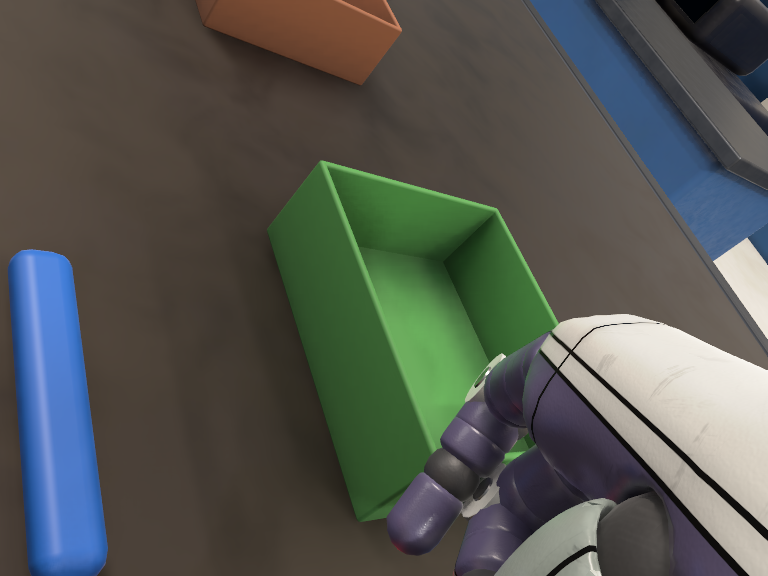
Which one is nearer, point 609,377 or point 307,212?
point 609,377

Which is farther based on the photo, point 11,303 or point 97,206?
point 97,206

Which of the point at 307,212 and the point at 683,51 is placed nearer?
the point at 307,212

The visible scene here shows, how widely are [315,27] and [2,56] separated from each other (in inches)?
6.89

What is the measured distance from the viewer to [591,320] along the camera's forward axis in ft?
0.400

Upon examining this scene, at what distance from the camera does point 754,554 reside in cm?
6.1

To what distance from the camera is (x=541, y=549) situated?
82 mm

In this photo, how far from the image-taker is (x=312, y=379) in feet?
0.859

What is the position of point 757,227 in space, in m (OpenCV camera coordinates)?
(1.572, -0.255, 2.901)

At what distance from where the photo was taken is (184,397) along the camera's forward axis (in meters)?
0.223

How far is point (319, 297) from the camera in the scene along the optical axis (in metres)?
0.263

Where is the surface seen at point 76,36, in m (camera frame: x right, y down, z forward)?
(-0.133, -0.109, 0.299)

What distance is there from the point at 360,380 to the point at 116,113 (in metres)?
0.153

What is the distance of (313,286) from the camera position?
26.7 cm

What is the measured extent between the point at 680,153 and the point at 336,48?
233.6 centimetres

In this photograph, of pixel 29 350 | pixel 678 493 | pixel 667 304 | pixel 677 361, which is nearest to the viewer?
pixel 678 493

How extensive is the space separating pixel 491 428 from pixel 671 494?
9.1 centimetres

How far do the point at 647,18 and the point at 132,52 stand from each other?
3.060 meters

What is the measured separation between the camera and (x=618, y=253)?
537mm

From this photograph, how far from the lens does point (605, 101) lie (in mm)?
2699

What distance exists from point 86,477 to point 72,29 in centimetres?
21.2

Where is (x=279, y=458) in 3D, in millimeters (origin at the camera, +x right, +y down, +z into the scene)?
(-35, 57, 231)

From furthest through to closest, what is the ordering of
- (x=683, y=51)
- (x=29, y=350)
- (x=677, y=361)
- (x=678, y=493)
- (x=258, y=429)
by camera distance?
(x=683, y=51), (x=258, y=429), (x=29, y=350), (x=677, y=361), (x=678, y=493)
